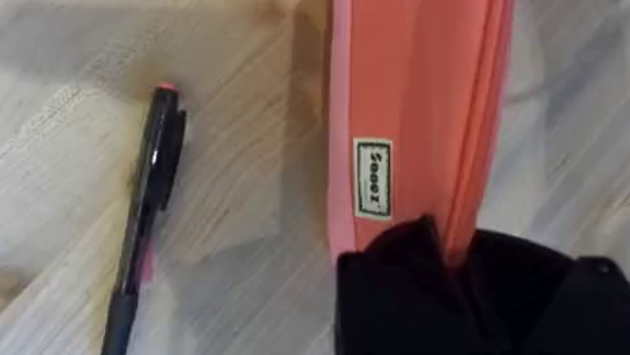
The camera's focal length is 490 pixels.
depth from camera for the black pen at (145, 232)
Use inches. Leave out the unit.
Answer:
8.9
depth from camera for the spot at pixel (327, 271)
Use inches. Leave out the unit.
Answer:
10.4
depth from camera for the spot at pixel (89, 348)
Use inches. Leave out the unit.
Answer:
9.0
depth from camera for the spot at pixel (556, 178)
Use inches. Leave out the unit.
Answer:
12.3
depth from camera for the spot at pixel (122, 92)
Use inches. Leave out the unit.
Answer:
8.8
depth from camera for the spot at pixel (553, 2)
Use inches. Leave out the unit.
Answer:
11.7
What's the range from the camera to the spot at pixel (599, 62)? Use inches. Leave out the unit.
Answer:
12.4
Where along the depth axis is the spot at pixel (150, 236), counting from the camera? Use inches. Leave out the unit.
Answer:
9.0
